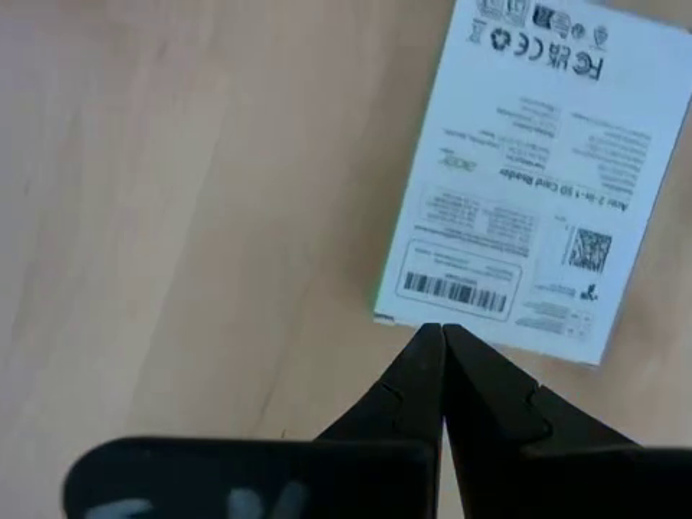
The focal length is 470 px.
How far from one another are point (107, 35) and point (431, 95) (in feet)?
0.350

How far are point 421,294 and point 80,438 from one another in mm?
132

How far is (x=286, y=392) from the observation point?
6.75 inches

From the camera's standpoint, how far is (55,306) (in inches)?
6.59

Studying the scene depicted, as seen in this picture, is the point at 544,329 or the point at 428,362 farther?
the point at 544,329

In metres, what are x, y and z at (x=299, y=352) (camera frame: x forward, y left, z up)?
(0.170, 0.016, -0.034)

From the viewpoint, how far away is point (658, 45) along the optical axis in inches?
5.68

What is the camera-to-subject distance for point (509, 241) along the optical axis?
0.151 m

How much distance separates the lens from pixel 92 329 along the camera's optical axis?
16.8 cm

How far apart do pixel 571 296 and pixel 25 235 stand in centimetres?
18.5

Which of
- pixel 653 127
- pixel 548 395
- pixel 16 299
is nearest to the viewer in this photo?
pixel 548 395

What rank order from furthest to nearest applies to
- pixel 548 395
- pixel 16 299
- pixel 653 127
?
pixel 16 299 > pixel 653 127 > pixel 548 395

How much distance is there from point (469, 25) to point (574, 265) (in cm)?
8.5

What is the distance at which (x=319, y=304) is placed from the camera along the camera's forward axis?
168 millimetres

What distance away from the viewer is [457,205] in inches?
5.87

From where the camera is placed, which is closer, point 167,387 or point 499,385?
point 499,385

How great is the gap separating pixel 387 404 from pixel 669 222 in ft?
0.514

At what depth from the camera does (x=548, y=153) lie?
147 mm

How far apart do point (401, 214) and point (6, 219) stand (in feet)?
0.430

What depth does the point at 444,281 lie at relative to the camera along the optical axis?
15.2 centimetres

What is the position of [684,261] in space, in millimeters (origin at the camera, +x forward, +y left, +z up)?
(167, -129, -1)

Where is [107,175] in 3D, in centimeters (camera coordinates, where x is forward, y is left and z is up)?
(16.2, 7.9, 2.8)
